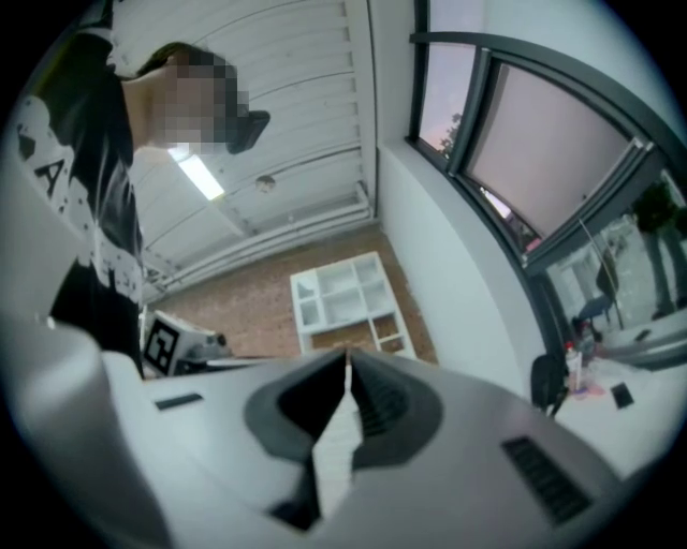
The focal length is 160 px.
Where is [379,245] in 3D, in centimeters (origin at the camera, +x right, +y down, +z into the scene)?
(42.3, -34.0, 219.3)

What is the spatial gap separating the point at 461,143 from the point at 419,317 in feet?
5.607

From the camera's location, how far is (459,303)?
38.53 inches

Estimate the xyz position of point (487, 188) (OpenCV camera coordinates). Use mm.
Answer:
(937, -550, 811)

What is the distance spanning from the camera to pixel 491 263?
2.399ft

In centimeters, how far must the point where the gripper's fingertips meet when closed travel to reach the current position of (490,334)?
106.5

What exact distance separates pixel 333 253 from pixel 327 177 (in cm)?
101.4

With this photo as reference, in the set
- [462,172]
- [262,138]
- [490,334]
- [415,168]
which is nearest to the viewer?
[490,334]

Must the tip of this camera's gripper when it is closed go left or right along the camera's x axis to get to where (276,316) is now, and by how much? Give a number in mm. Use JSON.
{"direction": "left", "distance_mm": 929}

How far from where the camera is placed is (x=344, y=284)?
1.908 metres

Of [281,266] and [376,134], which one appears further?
[281,266]

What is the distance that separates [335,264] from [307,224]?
2.147ft

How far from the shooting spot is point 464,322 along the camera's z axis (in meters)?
0.962

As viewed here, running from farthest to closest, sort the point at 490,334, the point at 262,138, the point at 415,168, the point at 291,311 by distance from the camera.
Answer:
the point at 291,311
the point at 262,138
the point at 415,168
the point at 490,334

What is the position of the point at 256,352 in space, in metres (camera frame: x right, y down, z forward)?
(-1.189, 1.061, 1.748)

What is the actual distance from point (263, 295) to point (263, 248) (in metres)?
0.657

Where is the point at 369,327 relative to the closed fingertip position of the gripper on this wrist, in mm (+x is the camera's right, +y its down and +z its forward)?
(244, 614, 1657)

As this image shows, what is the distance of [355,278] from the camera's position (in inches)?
66.58

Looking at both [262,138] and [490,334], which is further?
[262,138]

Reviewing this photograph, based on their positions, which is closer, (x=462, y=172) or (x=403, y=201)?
(x=462, y=172)

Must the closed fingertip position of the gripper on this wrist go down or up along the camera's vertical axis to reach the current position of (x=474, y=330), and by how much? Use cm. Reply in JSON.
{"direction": "down", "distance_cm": 34.8}

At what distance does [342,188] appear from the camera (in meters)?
2.084

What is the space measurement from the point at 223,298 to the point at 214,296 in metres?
0.242

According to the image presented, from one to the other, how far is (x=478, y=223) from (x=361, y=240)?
155.3 cm

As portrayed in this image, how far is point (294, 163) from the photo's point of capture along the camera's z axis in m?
1.586

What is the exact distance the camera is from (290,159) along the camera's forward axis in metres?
1.535

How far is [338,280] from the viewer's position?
1935 mm
